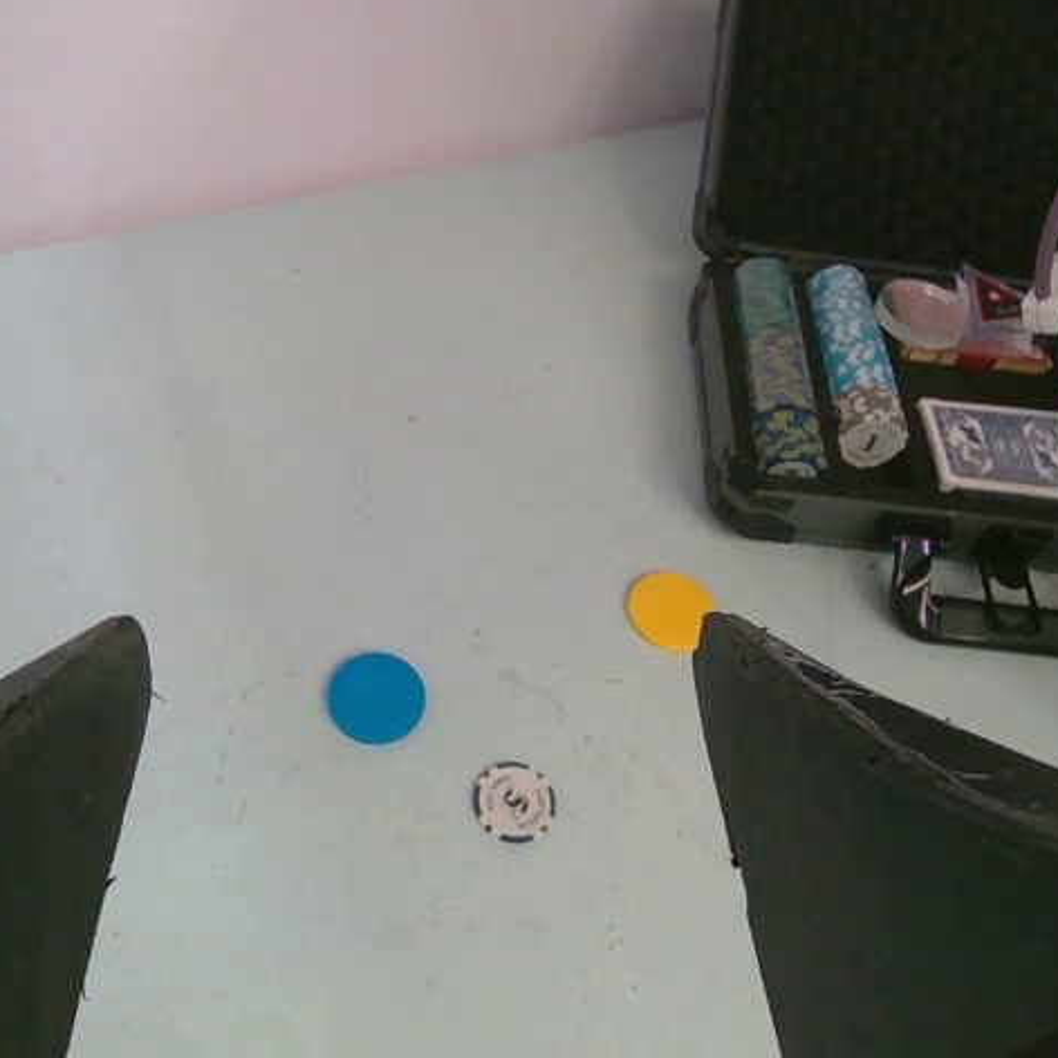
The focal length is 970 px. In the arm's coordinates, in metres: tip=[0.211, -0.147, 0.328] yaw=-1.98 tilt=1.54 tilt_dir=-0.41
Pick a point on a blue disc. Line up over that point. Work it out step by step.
Blue disc: at (375, 689)
Where the gripper would land: (375, 1032)
Offset right in the picture ≈ -0.005 m
Offset up in the picture ≈ 0.159 m
Picture right, in the arm's axes = (cos(yaw), sin(yaw)) = (cos(-1.98), sin(-1.98)) = (-0.398, -0.917)
Picture up, in the arm's axes = (-sin(yaw), cos(yaw)) = (0.917, -0.398)
Move = offset right · picture right + offset up · picture up = -0.005 · (-0.398, -0.917) + 0.159 · (0.917, -0.398) = (0.148, -0.059) m
Goal = tip + move = (0.211, -0.147) + (0.148, -0.059) = (0.359, -0.206) m
Length of the move = √(0.148² + (-0.059)²) = 0.159 m
Lined up already (within 0.02 m)? 0.159 ≥ 0.02, so no
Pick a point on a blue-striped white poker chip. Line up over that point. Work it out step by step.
Blue-striped white poker chip: at (514, 801)
Where the gripper would land: (375, 1032)
Offset right in the picture ≈ 0.064 m
Offset up in the picture ≈ 0.101 m
Picture right, in the arm's axes = (cos(yaw), sin(yaw)) = (cos(-1.98), sin(-1.98)) = (-0.398, -0.917)
Picture up, in the arm's axes = (-sin(yaw), cos(yaw)) = (0.917, -0.398)
Move = offset right · picture right + offset up · picture up = 0.064 · (-0.398, -0.917) + 0.101 · (0.917, -0.398) = (0.067, -0.099) m
Goal = tip + move = (0.211, -0.147) + (0.067, -0.099) = (0.278, -0.246) m
Length of the move = √(0.067² + (-0.099)²) = 0.120 m
Lined up already (within 0.02 m)? 0.120 ≥ 0.02, so no
